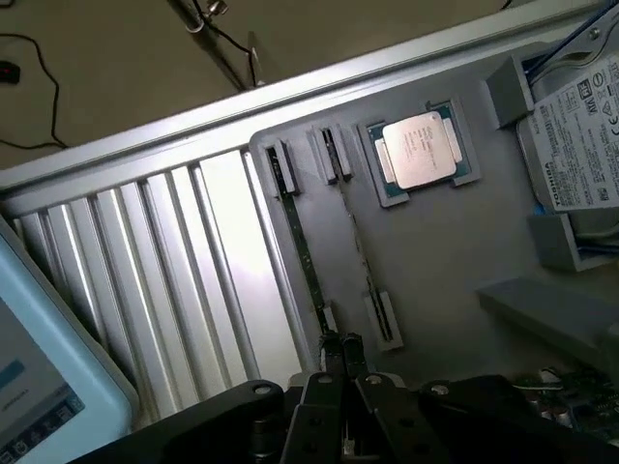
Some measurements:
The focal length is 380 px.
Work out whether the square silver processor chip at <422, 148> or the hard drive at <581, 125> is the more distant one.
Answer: The square silver processor chip.
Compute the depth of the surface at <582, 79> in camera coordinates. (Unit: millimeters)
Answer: 170 mm.
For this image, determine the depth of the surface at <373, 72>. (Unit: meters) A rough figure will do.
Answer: 0.26 m.
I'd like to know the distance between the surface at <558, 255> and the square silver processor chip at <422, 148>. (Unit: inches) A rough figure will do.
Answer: 4 in.
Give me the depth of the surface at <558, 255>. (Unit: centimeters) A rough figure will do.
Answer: 22 cm.
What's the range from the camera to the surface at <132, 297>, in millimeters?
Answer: 271 mm.
